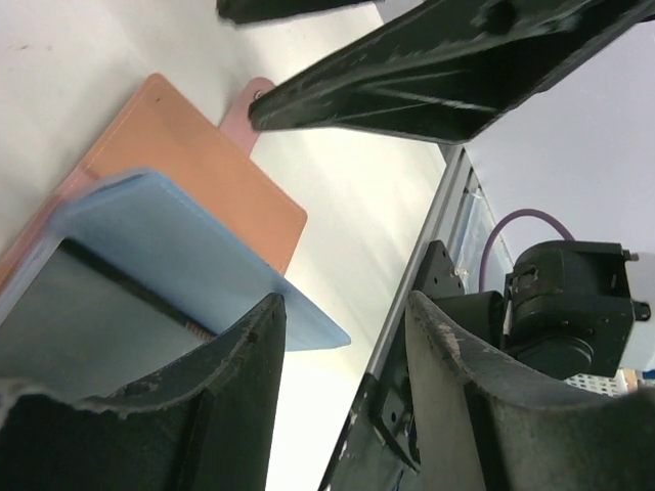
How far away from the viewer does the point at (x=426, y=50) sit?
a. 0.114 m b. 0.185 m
a.

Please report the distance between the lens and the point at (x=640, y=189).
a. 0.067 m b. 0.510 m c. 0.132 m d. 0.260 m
b.

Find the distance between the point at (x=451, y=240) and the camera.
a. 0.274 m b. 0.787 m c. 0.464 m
c.

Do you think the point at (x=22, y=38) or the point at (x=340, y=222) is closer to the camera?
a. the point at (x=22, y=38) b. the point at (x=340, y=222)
a.

